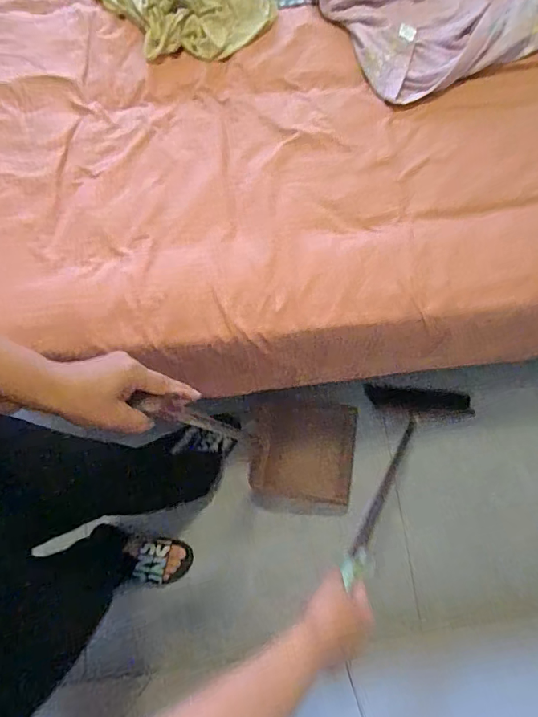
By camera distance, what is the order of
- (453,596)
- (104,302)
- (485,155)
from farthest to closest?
(453,596)
(485,155)
(104,302)

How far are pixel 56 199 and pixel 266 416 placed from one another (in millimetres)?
668

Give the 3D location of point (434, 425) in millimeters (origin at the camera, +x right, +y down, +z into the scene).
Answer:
(447, 179, 1209)

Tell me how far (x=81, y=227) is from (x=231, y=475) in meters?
0.687

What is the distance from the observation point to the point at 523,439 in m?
1.224

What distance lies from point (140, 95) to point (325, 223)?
485 millimetres

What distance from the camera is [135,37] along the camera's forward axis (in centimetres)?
92.4

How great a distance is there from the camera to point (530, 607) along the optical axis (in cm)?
115.6

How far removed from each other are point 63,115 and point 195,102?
25.8cm

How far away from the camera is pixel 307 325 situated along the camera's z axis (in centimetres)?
77.8

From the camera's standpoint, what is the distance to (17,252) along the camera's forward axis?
0.821 metres

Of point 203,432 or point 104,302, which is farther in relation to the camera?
point 203,432

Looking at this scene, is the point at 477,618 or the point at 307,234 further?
the point at 477,618

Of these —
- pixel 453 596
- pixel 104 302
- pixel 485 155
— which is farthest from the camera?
pixel 453 596

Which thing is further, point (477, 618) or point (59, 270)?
point (477, 618)

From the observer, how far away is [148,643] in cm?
112.2

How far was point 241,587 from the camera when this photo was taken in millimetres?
1176

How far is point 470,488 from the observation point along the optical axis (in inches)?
46.47

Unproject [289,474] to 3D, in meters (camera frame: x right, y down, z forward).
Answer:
(0.055, 0.297, 1.176)

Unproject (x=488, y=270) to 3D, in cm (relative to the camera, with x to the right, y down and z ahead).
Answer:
(39.5, -15.9, 79.2)

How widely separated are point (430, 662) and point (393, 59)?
119.7cm

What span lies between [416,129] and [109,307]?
67.9 cm

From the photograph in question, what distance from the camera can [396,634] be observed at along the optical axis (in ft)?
3.585
